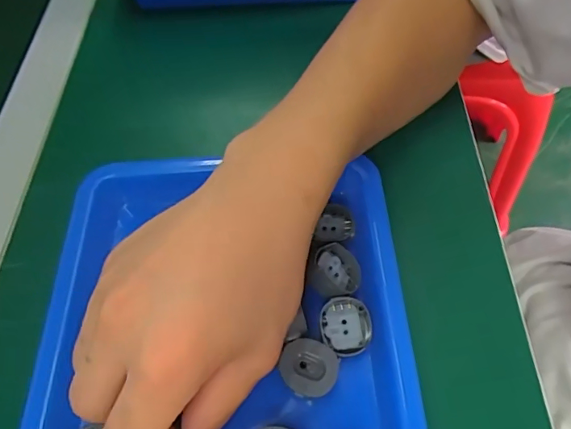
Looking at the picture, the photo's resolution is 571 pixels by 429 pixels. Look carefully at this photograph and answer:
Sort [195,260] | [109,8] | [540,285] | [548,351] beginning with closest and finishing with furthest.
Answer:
[195,260] < [548,351] < [540,285] < [109,8]

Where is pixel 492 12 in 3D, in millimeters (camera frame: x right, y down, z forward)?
(121, -118, 277)

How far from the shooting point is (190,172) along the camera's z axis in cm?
28.3

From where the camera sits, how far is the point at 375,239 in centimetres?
26.7

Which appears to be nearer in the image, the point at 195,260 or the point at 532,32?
the point at 195,260

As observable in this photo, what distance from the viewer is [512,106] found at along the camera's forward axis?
2.525 ft

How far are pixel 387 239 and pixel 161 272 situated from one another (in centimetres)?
13.7

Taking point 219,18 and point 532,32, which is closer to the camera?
point 532,32

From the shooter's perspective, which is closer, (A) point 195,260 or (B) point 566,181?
(A) point 195,260

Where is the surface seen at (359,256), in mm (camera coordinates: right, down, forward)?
(41, 24, 263)

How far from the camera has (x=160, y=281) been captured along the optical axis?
17.2 cm

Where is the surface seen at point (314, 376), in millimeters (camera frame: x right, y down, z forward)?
(14, 77, 225)

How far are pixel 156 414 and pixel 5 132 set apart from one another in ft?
1.348

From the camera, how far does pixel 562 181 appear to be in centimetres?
111.4

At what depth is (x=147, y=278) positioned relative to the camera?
6.81 inches

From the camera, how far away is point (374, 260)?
261 millimetres

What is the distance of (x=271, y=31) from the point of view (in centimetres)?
41.9

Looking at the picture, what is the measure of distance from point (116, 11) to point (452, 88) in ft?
0.938

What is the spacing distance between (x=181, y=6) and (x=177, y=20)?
0.019m

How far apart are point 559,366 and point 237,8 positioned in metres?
0.364

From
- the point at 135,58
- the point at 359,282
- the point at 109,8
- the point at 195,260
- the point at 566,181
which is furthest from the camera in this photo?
the point at 566,181

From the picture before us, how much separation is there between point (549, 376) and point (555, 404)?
17 millimetres

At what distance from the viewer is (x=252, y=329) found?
17.9cm
